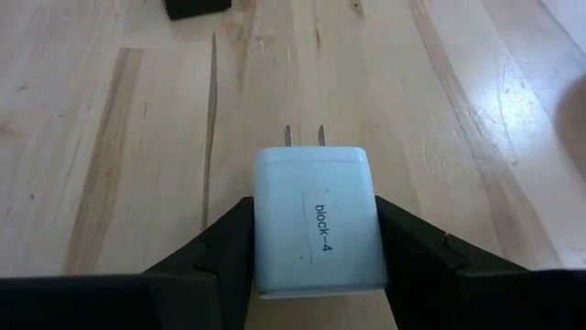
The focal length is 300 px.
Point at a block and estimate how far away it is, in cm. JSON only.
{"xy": [315, 220], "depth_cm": 8.7}
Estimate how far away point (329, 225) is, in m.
0.087
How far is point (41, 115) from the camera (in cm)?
12.2
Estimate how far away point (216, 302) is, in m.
0.060
